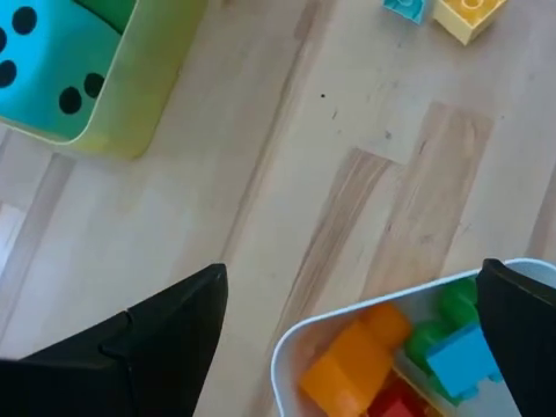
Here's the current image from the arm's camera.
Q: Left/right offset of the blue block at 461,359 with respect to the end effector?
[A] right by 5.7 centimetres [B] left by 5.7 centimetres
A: [A] right by 5.7 centimetres
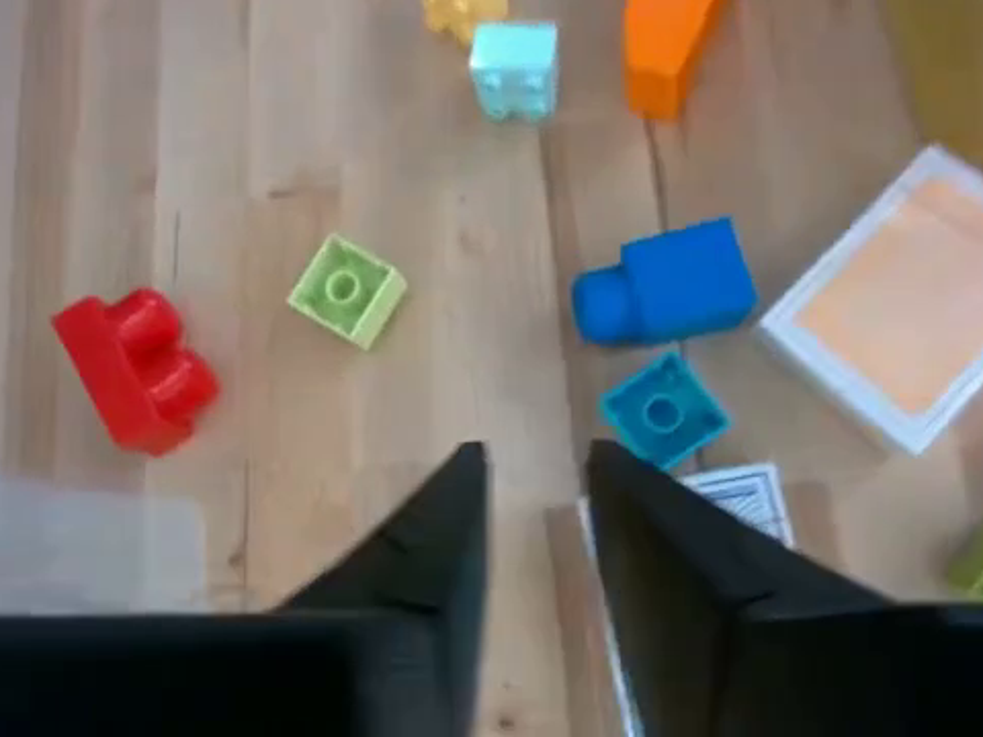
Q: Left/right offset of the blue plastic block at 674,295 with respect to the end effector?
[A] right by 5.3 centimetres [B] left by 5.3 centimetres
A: [A] right by 5.3 centimetres
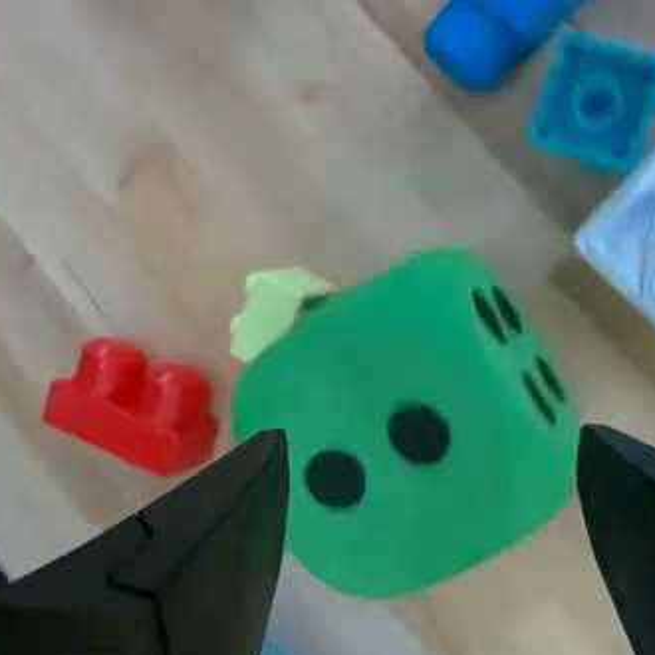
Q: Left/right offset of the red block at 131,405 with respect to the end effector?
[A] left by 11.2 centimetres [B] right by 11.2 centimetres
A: [A] left by 11.2 centimetres
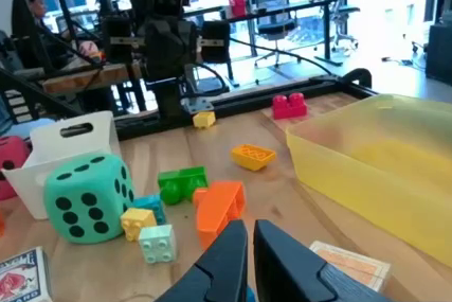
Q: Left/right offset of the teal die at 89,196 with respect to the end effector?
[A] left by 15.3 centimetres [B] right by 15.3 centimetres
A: [A] left by 15.3 centimetres
